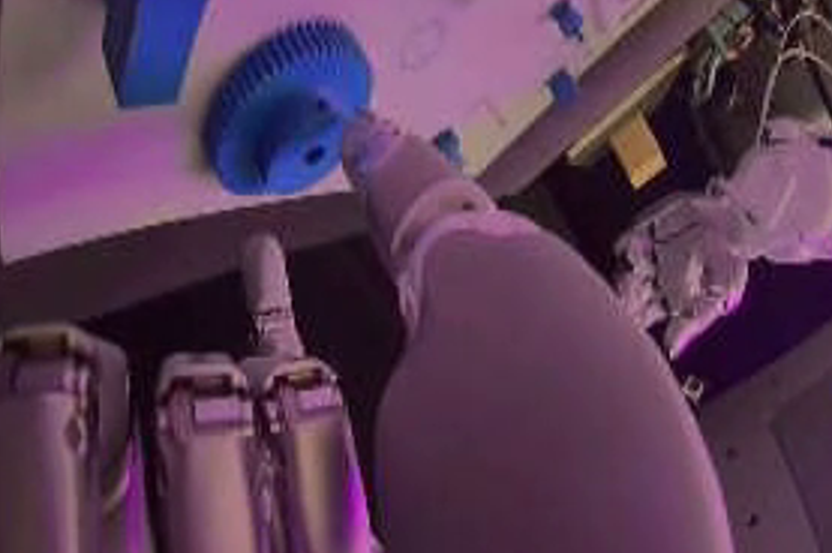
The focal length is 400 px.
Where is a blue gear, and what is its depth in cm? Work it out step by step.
Pixel: (277, 121)
Edges: (244, 193), (330, 21)
Size in pixels = √((330 − 244)² + (193 − 21)²) = 192 px
Real size ≈ 5.5 cm
Distance from the camera = focal length × real size / size in pixels = 400 × 5.5 / 192 = 11.5 cm
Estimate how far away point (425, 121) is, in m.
0.225
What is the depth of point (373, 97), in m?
0.170
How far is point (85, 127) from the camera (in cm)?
8.7
